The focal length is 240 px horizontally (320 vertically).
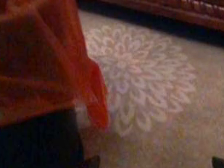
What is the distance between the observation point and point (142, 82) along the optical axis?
664 millimetres

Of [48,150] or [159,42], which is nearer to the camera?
[48,150]

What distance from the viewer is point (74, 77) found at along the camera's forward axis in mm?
331

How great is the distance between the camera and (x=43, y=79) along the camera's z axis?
0.31m

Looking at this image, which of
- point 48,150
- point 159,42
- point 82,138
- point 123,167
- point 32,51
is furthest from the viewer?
point 159,42

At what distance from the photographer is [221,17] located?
2.224 ft

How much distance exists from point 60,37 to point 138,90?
362 millimetres

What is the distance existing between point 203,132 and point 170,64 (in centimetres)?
23.4

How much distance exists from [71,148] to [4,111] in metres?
0.14

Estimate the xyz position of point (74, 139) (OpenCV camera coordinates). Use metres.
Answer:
(-0.065, 0.075, 0.434)

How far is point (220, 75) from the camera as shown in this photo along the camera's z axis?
670mm

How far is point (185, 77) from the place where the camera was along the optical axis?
67.1 centimetres

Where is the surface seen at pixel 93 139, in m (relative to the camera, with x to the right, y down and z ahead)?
(-0.038, 0.092, 0.531)

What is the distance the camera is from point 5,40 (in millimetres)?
275

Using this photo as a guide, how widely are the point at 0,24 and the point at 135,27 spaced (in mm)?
673

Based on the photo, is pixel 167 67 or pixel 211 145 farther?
pixel 167 67

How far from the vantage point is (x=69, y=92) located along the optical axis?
0.33 metres

